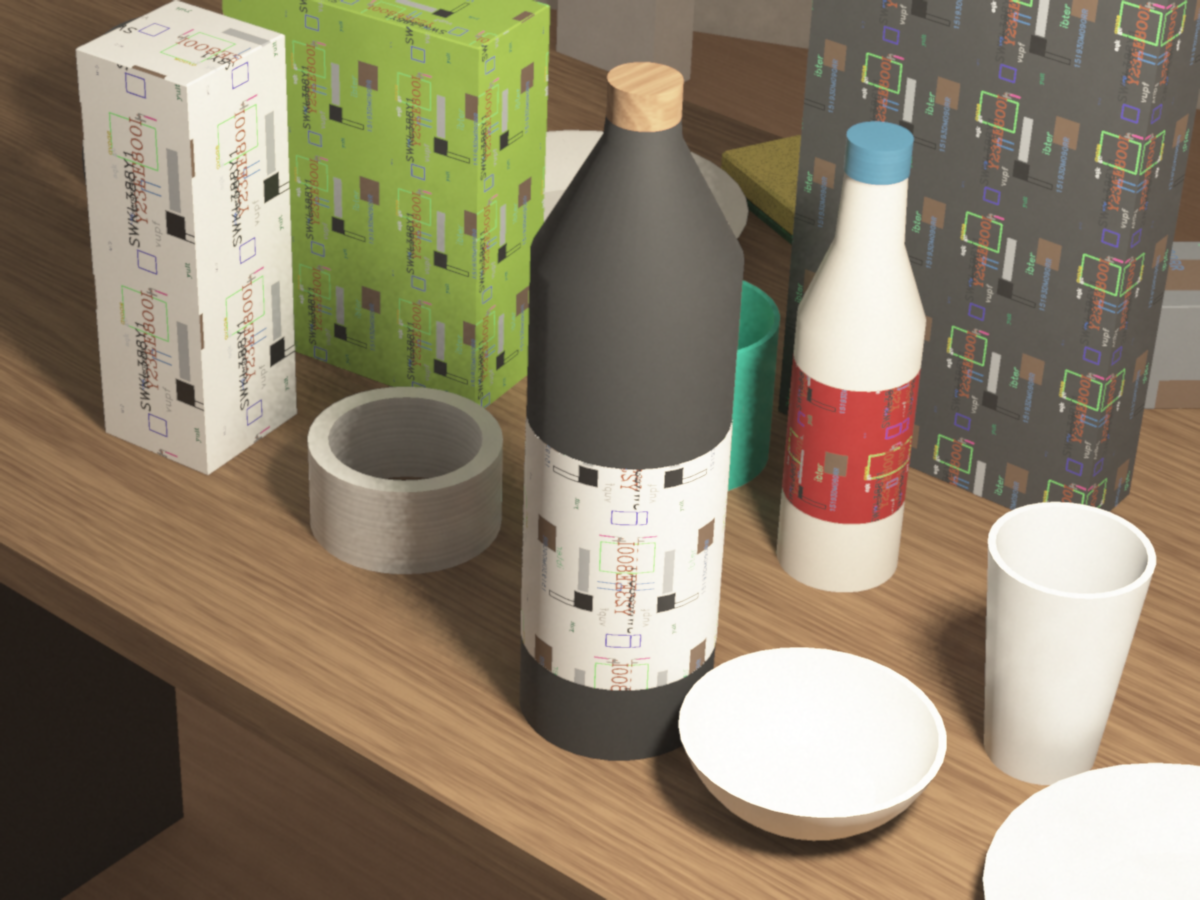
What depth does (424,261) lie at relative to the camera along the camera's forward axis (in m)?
1.381

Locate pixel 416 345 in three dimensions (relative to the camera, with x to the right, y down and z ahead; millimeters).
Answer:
(-98, -56, 1412)

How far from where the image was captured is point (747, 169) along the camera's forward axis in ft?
5.299

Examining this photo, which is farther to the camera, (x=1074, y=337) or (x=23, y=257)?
(x=23, y=257)

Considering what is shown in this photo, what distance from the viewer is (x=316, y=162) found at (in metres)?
1.390

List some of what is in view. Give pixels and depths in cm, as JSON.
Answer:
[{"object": "bowl", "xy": [811, 741], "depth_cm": 118.8}]

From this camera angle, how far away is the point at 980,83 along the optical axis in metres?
1.259

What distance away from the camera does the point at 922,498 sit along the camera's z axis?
1364 millimetres

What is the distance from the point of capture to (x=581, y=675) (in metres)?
1.158

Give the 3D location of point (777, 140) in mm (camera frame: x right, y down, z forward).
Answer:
(110, -192, 1650)

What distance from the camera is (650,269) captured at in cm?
105.2

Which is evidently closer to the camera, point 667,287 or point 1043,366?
point 667,287

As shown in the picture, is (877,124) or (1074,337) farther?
(1074,337)

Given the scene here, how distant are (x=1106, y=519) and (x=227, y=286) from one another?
0.450m

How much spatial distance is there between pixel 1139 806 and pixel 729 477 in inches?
12.00

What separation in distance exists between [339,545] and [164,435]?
0.423 ft

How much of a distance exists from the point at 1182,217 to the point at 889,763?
2.646 m

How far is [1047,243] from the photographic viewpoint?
1274mm
